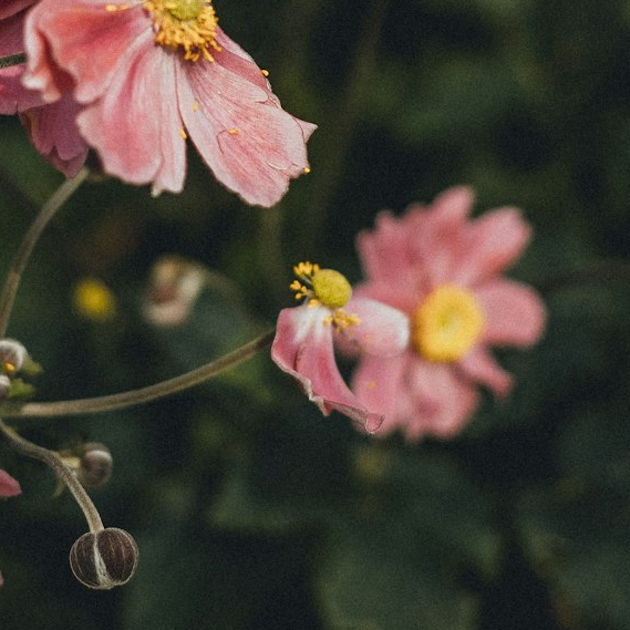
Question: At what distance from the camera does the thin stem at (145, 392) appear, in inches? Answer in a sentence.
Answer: Measured from the camera, the thin stem at (145, 392) is 12.9 inches away.

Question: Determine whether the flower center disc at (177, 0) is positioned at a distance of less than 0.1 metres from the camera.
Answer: no

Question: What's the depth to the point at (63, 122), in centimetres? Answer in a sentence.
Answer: Looking through the camera, the point at (63, 122) is about 31.3 centimetres away.

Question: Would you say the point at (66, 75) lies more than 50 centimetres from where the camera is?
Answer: no

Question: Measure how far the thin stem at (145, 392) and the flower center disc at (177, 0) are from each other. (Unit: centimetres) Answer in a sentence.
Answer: The distance of the thin stem at (145, 392) from the flower center disc at (177, 0) is about 6.2 centimetres.

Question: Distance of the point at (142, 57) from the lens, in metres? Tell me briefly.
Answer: The point at (142, 57) sits 0.316 metres from the camera.

